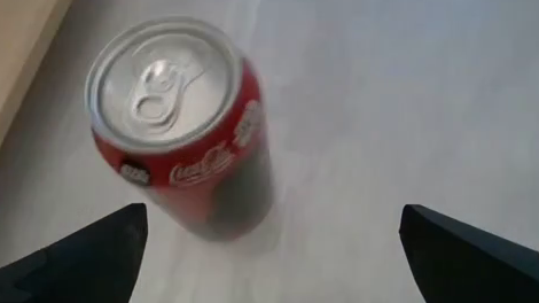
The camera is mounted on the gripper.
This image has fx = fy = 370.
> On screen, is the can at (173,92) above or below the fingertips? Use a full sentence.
In the 2D image, the can at (173,92) is above the fingertips.
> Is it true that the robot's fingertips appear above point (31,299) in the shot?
Yes.
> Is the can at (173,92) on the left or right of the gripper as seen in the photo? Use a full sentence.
In this image, the can at (173,92) sits on the gripper's left.
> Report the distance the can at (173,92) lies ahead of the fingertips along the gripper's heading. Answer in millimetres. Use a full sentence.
Looking down the gripper's axis, the fingertips are behind the can at (173,92) by 22 millimetres.
